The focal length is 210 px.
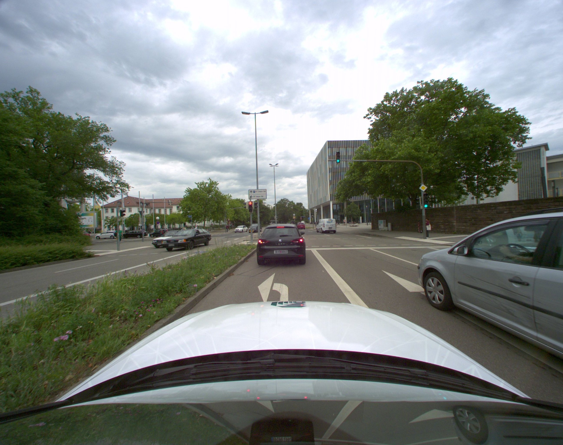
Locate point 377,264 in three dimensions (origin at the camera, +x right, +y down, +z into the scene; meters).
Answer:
(3.09, 1.45, 7.09)

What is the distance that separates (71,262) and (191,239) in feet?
19.4

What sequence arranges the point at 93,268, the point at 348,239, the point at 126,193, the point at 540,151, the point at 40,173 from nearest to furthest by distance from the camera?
the point at 93,268 < the point at 348,239 < the point at 40,173 < the point at 126,193 < the point at 540,151

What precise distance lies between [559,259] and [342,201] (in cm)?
2435

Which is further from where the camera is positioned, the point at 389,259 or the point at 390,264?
the point at 389,259

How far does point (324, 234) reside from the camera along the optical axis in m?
25.8

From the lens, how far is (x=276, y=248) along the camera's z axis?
6.96 m

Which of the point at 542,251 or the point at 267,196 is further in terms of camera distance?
the point at 267,196

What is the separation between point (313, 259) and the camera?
833 cm

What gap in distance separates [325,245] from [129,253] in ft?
43.9

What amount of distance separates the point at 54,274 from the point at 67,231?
52.8 ft

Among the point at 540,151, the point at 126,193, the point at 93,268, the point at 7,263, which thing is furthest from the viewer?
the point at 540,151

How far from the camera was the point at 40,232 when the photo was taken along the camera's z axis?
17.2 m

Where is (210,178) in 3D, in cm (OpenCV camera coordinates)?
(-1865, -1037, 5223)

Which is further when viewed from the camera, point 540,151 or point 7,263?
point 540,151

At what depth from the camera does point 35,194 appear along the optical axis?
15.6 m

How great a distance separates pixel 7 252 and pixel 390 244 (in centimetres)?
1930

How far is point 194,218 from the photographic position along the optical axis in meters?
49.4

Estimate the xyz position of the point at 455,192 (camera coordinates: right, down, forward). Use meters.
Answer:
(20.11, -3.36, 24.96)

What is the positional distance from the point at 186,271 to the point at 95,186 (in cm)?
3269

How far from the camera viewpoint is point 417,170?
1746 cm

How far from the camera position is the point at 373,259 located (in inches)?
319

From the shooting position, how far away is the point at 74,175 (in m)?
24.6
